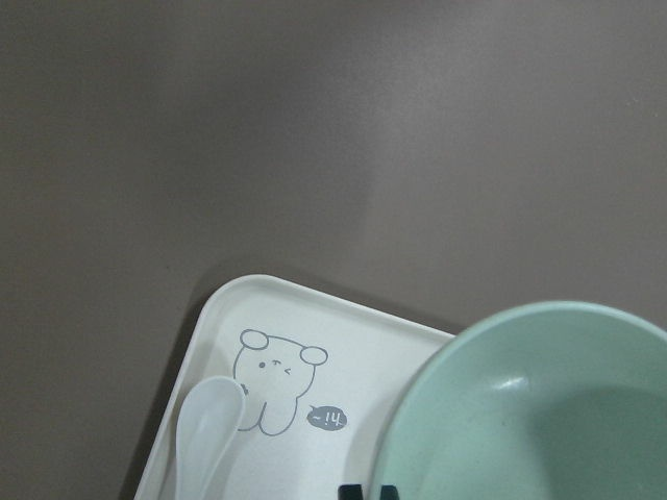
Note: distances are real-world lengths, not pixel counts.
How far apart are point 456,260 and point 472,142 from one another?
0.086 metres

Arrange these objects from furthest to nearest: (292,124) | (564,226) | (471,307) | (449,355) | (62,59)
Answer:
(564,226) > (471,307) > (292,124) > (62,59) > (449,355)

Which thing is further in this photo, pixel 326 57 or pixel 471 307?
pixel 471 307

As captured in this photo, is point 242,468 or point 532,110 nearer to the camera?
point 242,468

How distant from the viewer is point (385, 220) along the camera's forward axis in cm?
32.8

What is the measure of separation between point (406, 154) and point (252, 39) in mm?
123

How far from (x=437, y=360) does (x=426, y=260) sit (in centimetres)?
16.8

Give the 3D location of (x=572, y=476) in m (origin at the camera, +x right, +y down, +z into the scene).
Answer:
(0.098, 0.092, 0.198)

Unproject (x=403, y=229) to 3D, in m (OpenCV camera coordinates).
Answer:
(0.048, -0.016, 0.334)

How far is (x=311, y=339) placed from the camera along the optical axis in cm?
31.4

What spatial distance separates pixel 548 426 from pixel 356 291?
151 millimetres

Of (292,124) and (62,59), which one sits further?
(292,124)

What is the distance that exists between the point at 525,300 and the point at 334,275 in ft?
0.526

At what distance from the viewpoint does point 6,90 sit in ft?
0.814

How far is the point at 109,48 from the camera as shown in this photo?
26.4 cm

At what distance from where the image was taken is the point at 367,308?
0.318 m

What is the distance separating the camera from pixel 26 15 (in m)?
0.249

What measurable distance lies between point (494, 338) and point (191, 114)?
0.676ft

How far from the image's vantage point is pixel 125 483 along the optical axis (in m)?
0.280

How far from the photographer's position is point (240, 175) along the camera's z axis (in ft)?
0.959

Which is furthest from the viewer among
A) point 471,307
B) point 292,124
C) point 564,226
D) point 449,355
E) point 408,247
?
point 564,226

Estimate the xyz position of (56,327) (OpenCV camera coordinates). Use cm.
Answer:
(-15.1, 4.1, 26.3)

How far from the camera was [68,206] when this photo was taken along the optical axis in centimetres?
26.2
